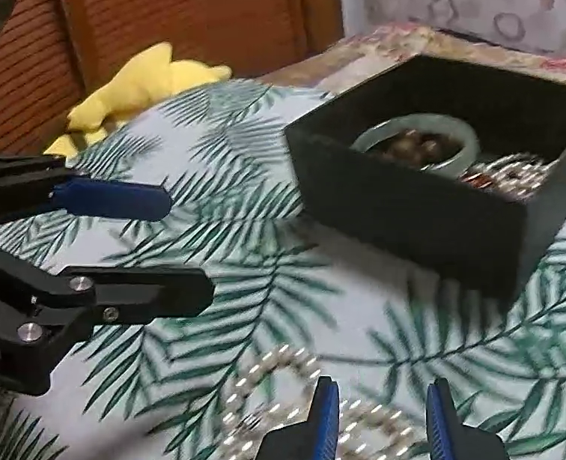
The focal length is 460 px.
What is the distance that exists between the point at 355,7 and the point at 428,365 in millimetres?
2437

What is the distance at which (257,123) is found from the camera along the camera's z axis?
38.1 centimetres

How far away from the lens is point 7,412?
7.96 inches

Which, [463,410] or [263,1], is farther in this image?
[263,1]

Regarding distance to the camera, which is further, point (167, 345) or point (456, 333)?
point (167, 345)

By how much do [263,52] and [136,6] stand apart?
0.448 meters

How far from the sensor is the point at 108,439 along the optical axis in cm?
17.7

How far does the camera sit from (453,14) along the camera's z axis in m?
1.917

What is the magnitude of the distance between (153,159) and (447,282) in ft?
0.877

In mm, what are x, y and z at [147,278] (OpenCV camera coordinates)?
(-46, 15, 149)

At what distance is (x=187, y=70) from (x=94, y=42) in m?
0.324

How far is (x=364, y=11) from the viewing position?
88.04 inches

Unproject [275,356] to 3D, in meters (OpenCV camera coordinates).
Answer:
(-0.004, 0.053, 0.190)

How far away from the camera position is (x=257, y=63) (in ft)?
4.257

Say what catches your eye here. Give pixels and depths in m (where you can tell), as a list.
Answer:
- green jade bangle (415, 122)
- yellow plush toy (138, 90): 0.721 m
- loose pearl necklace (273, 374)
- black open box (445, 217): 0.178 m

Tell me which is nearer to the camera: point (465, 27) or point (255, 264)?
point (255, 264)

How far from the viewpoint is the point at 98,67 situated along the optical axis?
0.941 metres

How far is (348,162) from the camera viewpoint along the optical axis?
0.664ft
